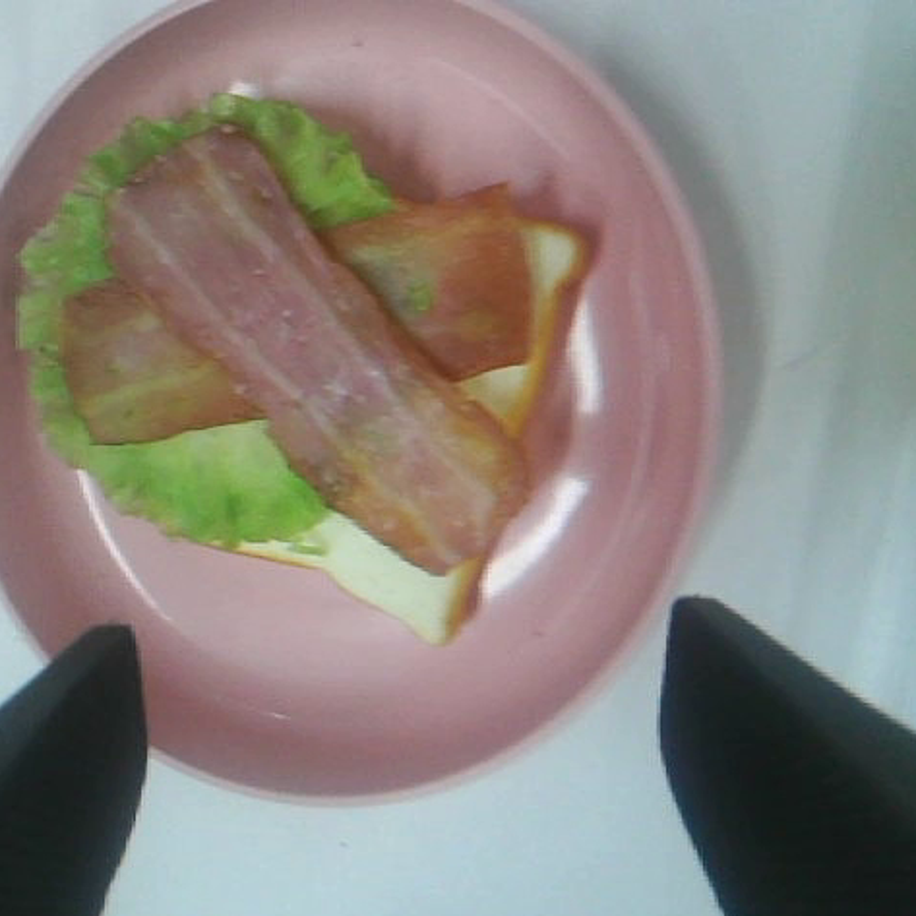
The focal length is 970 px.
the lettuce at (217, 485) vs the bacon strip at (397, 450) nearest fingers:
the bacon strip
